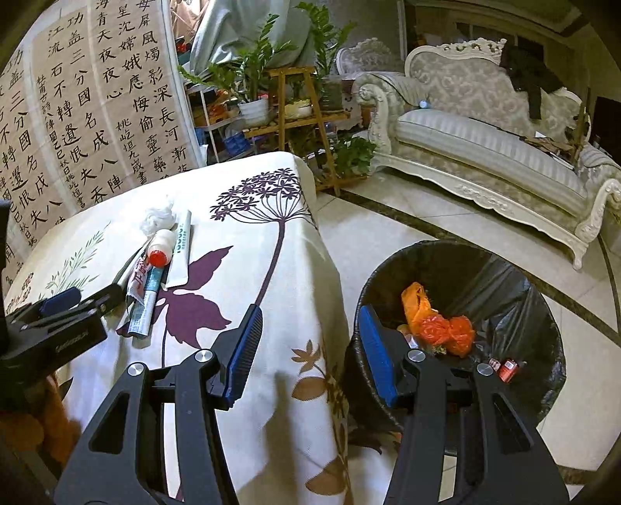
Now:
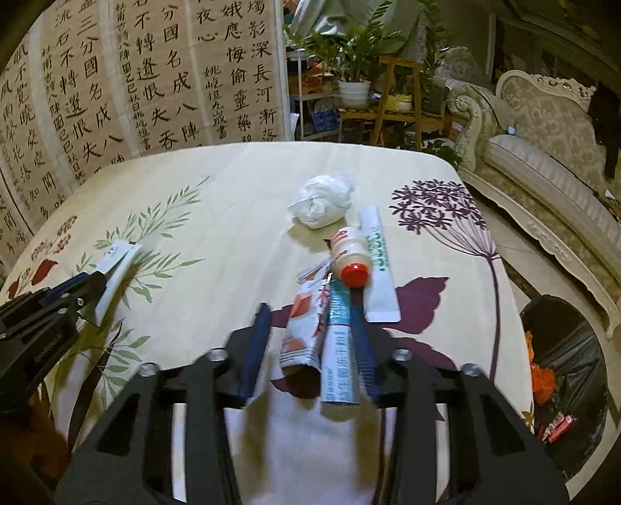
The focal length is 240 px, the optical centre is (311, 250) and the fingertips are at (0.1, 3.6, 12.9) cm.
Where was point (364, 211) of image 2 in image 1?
[182, 216]
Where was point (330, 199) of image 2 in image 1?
[156, 215]
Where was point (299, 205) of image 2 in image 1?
[142, 225]
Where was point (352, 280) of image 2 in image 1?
[155, 262]
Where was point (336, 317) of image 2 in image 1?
[146, 287]
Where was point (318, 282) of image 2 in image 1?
[136, 267]
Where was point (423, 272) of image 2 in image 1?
[214, 247]
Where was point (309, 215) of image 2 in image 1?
[146, 230]
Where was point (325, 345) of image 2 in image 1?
[136, 304]
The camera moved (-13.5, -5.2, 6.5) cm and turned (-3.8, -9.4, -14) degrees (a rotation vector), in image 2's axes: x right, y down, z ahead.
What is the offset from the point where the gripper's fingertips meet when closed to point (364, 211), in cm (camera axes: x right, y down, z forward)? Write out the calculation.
Match in image 1: (182, 216)
Lens distortion: too large to triangulate
Depth: about 19.2 cm
Right of the camera: about 4.4 cm
Down from the camera: about -3.2 cm
Offset = (right, down, depth) - fingertips = (4.4, -3.2, 19.2) - (0.1, 3.6, 12.9) = (4.3, -6.8, 6.3) cm
Would closing now pinch that exact spot? no
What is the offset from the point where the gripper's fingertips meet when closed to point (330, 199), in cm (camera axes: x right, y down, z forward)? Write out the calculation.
Match in image 1: (156, 215)
Lens distortion: too large to triangulate
Depth: about 18.4 cm
Right of the camera = (x - centre x) * depth / focal length = (330 - 311) * 18.4 / 240 = 1.5 cm
Down from the camera = (y - centre y) * depth / focal length = (199 - 250) * 18.4 / 240 = -3.9 cm
Offset = (right, down, depth) - fingertips = (1.5, -3.9, 18.4) - (0.1, 3.6, 12.9) = (1.4, -7.5, 5.5) cm
Would closing now pinch that exact spot? no
